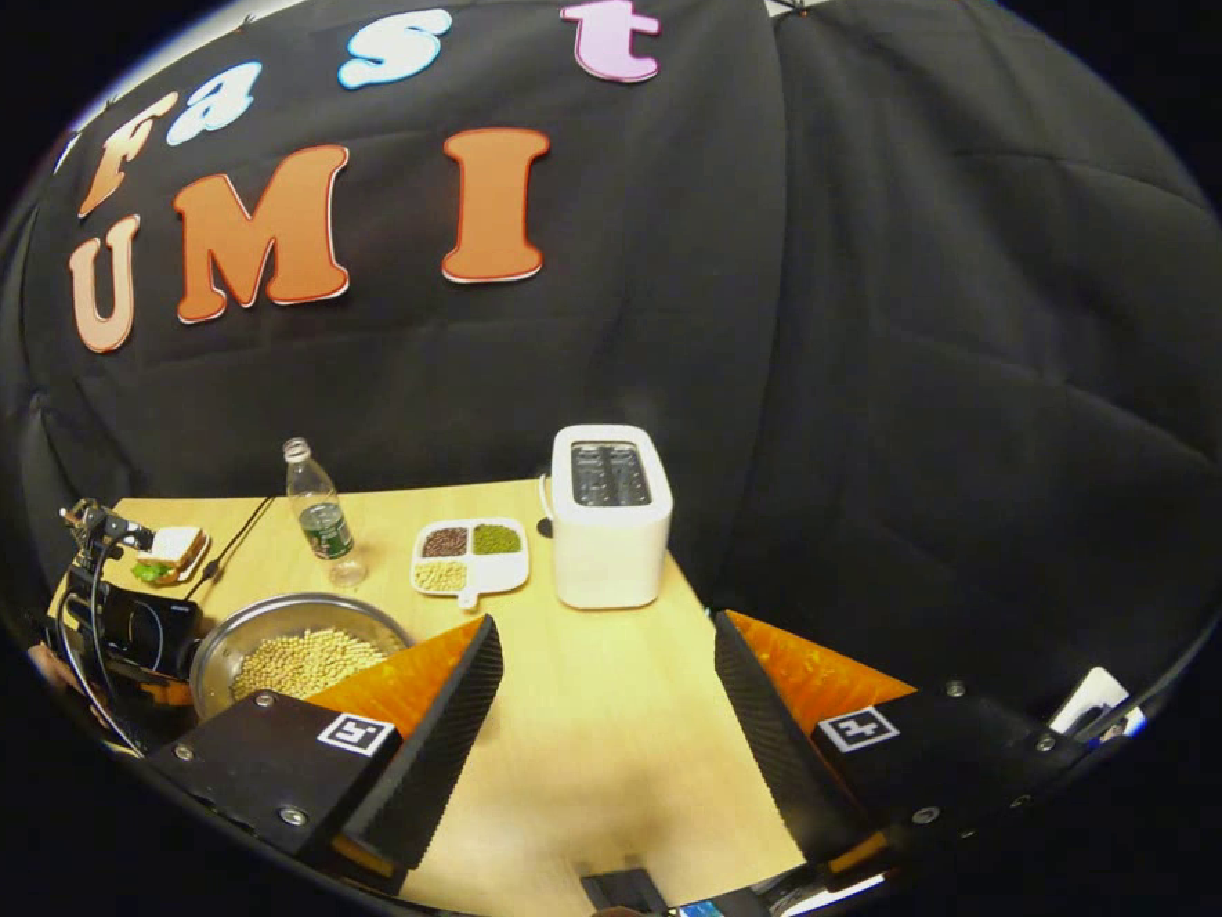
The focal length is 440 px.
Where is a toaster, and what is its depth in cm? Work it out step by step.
Position in the image: (610, 517)
Opposite edges: (549, 517), (671, 517)
Size in pixels = 671 − 549 = 122 px
Physical size ≈ 11.7 cm
Depth = focal length × physical size / size in pixels = 440 × 11.7 / 122 = 42.2 cm
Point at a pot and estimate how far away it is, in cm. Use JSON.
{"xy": [300, 654], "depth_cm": 31.8}
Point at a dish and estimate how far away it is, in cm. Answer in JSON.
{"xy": [473, 558], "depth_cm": 53.9}
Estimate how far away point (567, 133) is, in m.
0.502
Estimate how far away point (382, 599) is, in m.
0.463
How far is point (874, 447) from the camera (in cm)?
60.8
